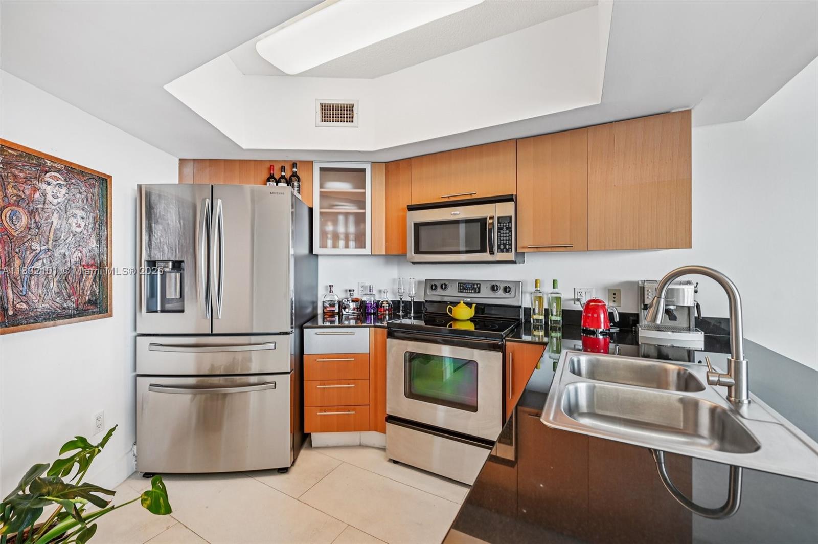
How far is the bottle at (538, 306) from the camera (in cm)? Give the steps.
Opposite edges: (537, 279), (538, 325)
Actual size ~ 32.2 cm
Size in pixels = sqrt((538 - 537)**2 + (325 - 279)**2) = 46 px
Focal length ~ 320 px
Distance from the camera = focal length * actual size / size in pixels = 320 * 32.2 / 46 = 224.0 cm
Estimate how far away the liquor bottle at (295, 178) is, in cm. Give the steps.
Opposite edges: (295, 162), (295, 192)
Actual size ~ 21.7 cm
Size in pixels = 192 - 162 = 30 px
Distance from the camera = focal length * actual size / size in pixels = 320 * 21.7 / 30 = 231.5 cm
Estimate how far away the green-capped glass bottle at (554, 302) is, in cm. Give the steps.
Opposite edges: (555, 279), (554, 325)
Actual size ~ 31.2 cm
Size in pixels = sqrt((555 - 554)**2 + (325 - 279)**2) = 46 px
Distance from the camera = focal length * actual size / size in pixels = 320 * 31.2 / 46 = 217.0 cm
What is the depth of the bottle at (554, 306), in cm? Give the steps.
Opposite edges: (555, 279), (554, 326)
Actual size ~ 31.5 cm
Size in pixels = sqrt((555 - 554)**2 + (326 - 279)**2) = 47 px
Distance from the camera = focal length * actual size / size in pixels = 320 * 31.5 / 47 = 214.5 cm
